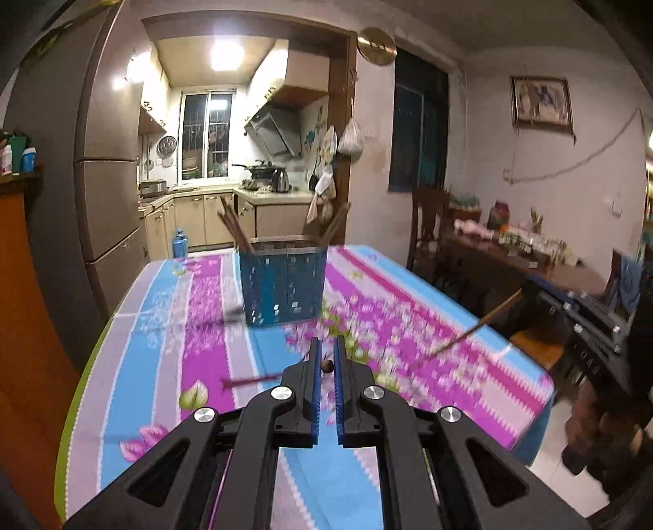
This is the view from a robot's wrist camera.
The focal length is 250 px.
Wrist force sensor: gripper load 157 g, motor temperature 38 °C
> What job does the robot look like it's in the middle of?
It seems to be picking up wooden sticks from the table, perhaps to put them in the basket.
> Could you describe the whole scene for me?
Black grippers reach over a table covered with a colorful striped, floral cloth, where a blue basket holds some wooden sticks and another stick lies on the cloth. Behind it is a small kitchen with pale cabinets and a barred window, with a tall fridge to the left. On the right, a cluttered wooden table with chairs stands below a framed picture on the wall.
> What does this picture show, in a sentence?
It shows a gripper over a floral-covered table with a basket of wooden sticks, in a home that opens onto a kitchen.
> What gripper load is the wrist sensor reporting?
The gripper load is 157 g.
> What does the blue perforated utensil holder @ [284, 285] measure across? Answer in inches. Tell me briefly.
Probably around 5.7 in.
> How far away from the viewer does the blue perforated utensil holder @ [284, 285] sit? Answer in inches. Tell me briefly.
Around 16.4 in.
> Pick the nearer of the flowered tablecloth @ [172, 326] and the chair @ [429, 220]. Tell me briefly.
Should be the flowered tablecloth.
